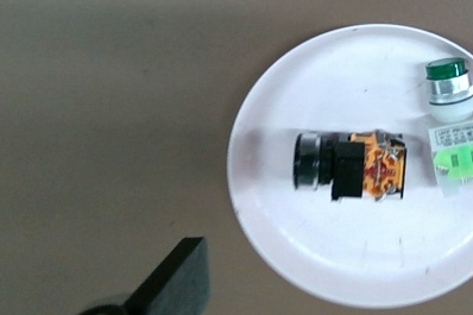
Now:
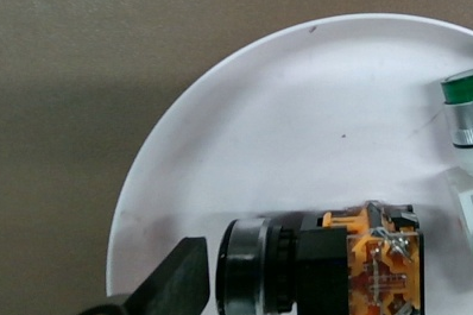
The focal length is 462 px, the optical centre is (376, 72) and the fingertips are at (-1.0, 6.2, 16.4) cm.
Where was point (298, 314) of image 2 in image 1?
[334, 185]
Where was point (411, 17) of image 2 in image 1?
[412, 29]
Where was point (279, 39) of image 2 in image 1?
[334, 34]
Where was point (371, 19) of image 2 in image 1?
[388, 27]
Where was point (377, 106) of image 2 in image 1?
[387, 75]
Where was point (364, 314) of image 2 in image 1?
[370, 188]
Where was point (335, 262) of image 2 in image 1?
[357, 160]
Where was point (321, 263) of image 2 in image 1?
[350, 159]
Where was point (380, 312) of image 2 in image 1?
[379, 188]
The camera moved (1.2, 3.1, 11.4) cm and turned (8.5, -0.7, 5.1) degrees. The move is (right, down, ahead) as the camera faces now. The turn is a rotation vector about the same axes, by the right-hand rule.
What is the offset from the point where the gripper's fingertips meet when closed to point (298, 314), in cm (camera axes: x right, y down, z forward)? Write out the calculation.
Same point in image 1: (334, 185)
Lens distortion: small
With the camera's turn undone = (334, 185) rotated by (-8.5, 0.7, -5.1) degrees = (352, 264)
Disparity in x = 352 − 298 = 54 px
Pixels from centre = 352 − 376 = -24 px
Depth = (focal length × move right − pixels from centre × move ahead) ÷ disparity = (462 × 1.2 − (-24) × 11.4) ÷ 54 = (554.4 − (-273.6)) ÷ 54 = 828 ÷ 54 = 15.3 cm
Right of the camera = (x − centre x) × depth ÷ focal length = (298 − 376) × 15.3 ÷ 462 = -2.6 cm
Down from the camera = (y − centre y) × depth ÷ focal length = (314 − 72) × 15.3 ÷ 462 = 8.0 cm
Offset = (right, down, depth) − fingertips = (-2.6, 8.0, 15.3) − (-1.0, 6.2, 16.4) = (-1.6, 1.8, -1.1) cm
Between the fingers? maybe
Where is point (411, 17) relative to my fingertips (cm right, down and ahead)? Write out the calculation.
Same point in image 1: (412, 29)
Lens distortion: small
With the camera's turn undone = (412, 29) rotated by (-8.5, 0.7, -5.1) degrees = (417, 94)
Disparity in y = 94 − 17 = 77 px
Pixels from centre = 94 − 72 = 22 px
Depth = (focal length × move down − pixels from centre × move ahead) ÷ disparity = (462 × 3.1 − 22 × 11.4) ÷ 77 = (1432.2 − 250.8) ÷ 77 = 1181.4 ÷ 77 = 15.3 cm
Right of the camera = (x − centre x) × depth ÷ focal length = (411 − 376) × 15.3 ÷ 462 = 1.2 cm
Down from the camera = (y − centre y) × depth ÷ focal length = (17 − 72) × 15.3 ÷ 462 = -1.8 cm
Offset = (right, down, depth) − fingertips = (1.2, -1.8, 15.3) − (-1.0, 6.2, 16.4) = (2.2, -8.0, -1.1) cm
Between the fingers? no
